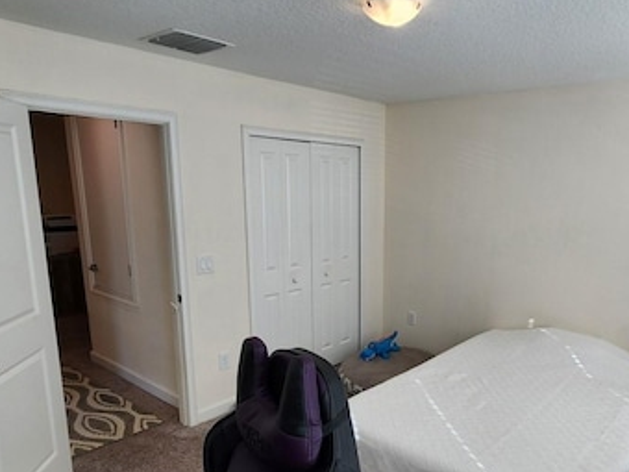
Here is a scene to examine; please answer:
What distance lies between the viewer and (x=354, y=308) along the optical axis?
436cm

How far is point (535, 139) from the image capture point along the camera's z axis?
3.29 meters

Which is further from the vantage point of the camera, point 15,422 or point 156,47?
point 156,47

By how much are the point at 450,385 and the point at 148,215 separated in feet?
7.51

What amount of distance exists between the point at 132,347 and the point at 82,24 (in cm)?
232

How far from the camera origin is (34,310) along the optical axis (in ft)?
8.60

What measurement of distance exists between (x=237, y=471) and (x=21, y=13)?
217cm

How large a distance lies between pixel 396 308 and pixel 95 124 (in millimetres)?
2720

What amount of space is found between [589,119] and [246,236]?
95.2 inches

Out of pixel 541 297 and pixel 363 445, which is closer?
pixel 363 445

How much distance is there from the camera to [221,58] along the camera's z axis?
9.80 feet

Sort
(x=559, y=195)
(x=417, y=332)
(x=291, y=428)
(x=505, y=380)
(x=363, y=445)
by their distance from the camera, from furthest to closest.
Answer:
(x=417, y=332) > (x=559, y=195) > (x=505, y=380) > (x=363, y=445) > (x=291, y=428)

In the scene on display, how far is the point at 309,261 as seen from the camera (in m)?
3.95

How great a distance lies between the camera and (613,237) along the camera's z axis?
289cm

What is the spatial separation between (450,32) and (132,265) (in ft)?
8.99

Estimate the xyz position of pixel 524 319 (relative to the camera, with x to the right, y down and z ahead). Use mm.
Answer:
(1582, 627, 3382)

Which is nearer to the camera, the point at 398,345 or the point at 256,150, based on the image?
the point at 256,150

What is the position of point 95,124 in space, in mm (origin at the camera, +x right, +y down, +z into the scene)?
(-1493, -754, 3966)

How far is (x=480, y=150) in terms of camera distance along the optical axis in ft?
11.9

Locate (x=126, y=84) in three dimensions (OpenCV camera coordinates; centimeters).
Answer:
(-95, -78, 294)

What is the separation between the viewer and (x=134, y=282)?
3.85 m

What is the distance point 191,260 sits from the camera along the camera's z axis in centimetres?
324

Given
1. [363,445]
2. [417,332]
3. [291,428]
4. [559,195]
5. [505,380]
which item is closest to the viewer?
[291,428]
